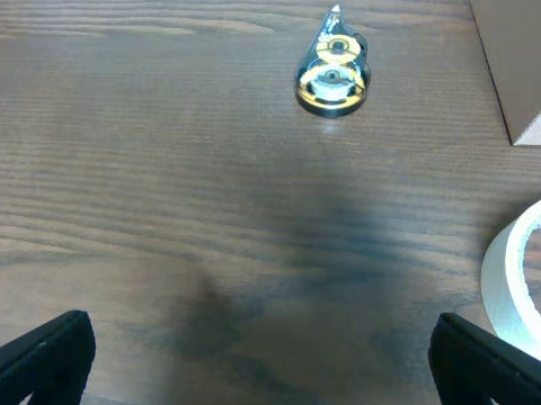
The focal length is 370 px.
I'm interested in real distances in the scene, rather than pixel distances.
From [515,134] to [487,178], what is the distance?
3.1 cm

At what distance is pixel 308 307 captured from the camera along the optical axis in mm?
175

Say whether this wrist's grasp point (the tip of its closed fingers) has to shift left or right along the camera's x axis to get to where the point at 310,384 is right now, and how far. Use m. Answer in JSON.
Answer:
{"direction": "right", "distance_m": 0.021}

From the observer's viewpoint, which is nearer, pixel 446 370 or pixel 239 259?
pixel 446 370

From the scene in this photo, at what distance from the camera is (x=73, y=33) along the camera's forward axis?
288 mm

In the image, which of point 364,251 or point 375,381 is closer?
point 375,381

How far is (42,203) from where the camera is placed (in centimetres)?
21.3

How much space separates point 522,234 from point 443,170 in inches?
2.26

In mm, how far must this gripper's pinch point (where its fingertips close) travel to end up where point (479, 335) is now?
52

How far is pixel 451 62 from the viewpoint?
24.4cm

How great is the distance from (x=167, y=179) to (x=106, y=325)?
0.282 feet

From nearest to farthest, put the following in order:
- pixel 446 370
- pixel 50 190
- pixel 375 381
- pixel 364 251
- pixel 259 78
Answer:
pixel 446 370
pixel 375 381
pixel 364 251
pixel 50 190
pixel 259 78

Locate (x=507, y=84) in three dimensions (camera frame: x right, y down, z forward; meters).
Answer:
(0.136, -0.068, 0.213)

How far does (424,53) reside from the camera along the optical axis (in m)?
0.250

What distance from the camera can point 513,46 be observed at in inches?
8.19

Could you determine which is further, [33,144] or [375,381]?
[33,144]

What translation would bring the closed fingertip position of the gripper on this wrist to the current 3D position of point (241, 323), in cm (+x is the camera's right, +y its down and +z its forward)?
(-1.0, 2.4, 7.8)

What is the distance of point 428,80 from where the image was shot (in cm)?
23.8

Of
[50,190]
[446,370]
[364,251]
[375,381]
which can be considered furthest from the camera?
[50,190]

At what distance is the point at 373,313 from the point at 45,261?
0.173 m

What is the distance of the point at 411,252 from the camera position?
0.605ft

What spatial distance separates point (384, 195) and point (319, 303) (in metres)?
0.070

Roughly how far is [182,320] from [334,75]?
16.6 centimetres

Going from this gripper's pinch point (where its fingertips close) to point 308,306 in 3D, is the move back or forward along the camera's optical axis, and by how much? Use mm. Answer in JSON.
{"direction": "forward", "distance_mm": 80}

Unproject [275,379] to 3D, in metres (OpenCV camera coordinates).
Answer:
(0.002, 0.078, 0.161)

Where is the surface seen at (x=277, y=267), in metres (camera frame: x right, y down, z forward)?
(0.003, 0.033, 0.185)

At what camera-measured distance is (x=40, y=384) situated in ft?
0.246
